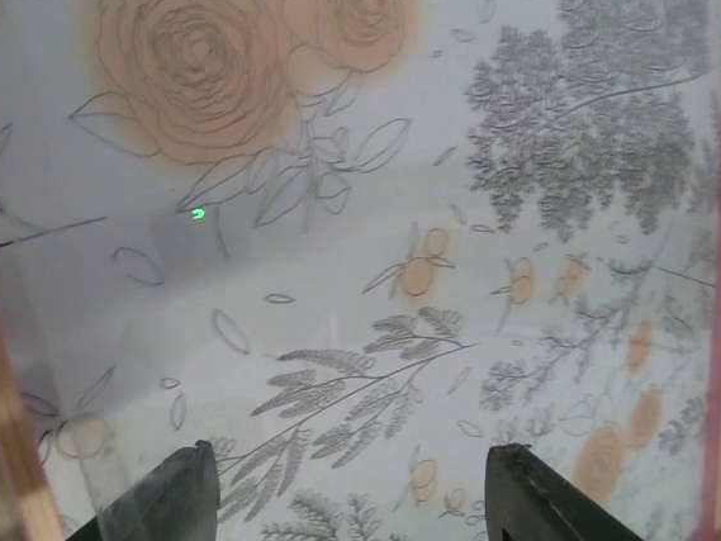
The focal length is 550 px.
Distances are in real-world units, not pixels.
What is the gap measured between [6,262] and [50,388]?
24 mm

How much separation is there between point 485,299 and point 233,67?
101 millimetres

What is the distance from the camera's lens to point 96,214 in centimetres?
9.8

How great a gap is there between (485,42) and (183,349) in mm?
115

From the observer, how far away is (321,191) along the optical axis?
128 mm

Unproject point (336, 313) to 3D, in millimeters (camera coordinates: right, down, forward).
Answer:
(-6, 11, 135)

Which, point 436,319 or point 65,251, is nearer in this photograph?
point 65,251

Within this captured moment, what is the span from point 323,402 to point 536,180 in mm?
98

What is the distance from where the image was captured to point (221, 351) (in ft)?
0.39

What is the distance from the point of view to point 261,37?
4.45 inches

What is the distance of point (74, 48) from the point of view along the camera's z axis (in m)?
0.09

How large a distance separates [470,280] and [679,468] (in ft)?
0.67

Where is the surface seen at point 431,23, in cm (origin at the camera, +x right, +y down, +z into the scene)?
(1.8, -6.3, 14.1)

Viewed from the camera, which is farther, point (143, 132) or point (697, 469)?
point (697, 469)

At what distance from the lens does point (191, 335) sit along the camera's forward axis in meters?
0.11

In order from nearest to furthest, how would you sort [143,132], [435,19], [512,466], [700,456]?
1. [512,466]
2. [143,132]
3. [435,19]
4. [700,456]

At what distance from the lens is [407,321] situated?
0.15 m

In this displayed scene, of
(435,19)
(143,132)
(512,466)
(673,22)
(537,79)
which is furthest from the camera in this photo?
(673,22)

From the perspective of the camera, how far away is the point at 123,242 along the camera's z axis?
102 millimetres

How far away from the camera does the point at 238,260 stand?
0.12m

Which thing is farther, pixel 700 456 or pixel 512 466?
pixel 700 456

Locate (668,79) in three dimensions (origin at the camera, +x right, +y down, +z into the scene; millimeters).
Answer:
(121, -76, 221)

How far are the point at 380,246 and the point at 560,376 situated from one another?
0.336 ft
